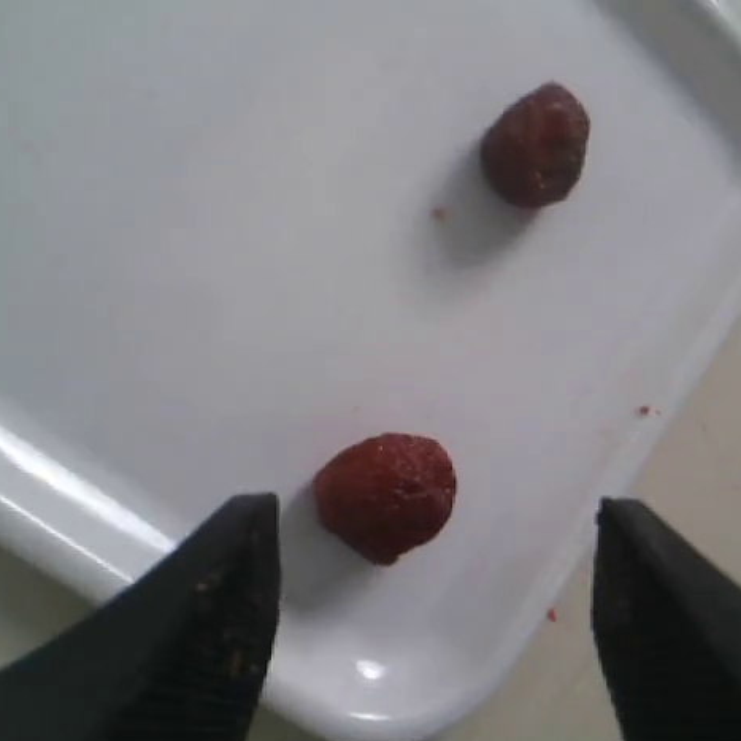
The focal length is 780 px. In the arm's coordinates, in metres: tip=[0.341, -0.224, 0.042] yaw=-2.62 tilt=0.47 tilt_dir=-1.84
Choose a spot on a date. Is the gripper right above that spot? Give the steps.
Date: at (384, 497)
Going straight down, the gripper lands at: (383, 501)
Error right in the picture ≈ 0.000 m
Error up in the picture ≈ 0.001 m
Picture right, in the arm's axes = (cos(yaw), sin(yaw)) = (cos(-2.62), sin(-2.62)) = (-0.867, -0.498)
Picture up, in the arm's axes = (-sin(yaw), cos(yaw)) = (0.498, -0.867)
Move = error right * picture right + error up * picture up = 0.000 * (-0.867, -0.498) + 0.001 * (0.498, -0.867) = (0.000, -0.001) m
New position = tip + move = (0.341, -0.224) + (0.000, -0.001) = (0.341, -0.225) m
Distance to move = sqrt(0.000^2 + (-0.001)^2) = 0.001 m
Lined up (within 0.02 m)? 0.001 < 0.02, so yes
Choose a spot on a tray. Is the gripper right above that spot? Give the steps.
Tray: at (27, 478)
Going straight down, the gripper lands at: (383, 501)
Error right in the picture ≈ -0.064 m
Error up in the picture ≈ 0.005 m
Picture right, in the arm's axes = (cos(yaw), sin(yaw)) = (cos(-2.62), sin(-2.62)) = (-0.867, -0.498)
Picture up, in the arm's axes = (-sin(yaw), cos(yaw)) = (0.498, -0.867)
Move = error right * picture right + error up * picture up = -0.064 * (-0.867, -0.498) + 0.005 * (0.498, -0.867) = (0.058, 0.028) m
New position = tip + move = (0.341, -0.224) + (0.058, 0.028) = (0.399, -0.196) m
Distance to move = sqrt(0.058^2 + 0.028^2) = 0.064 m
Lined up (within 0.02 m)? 0.064 >= 0.02, so no
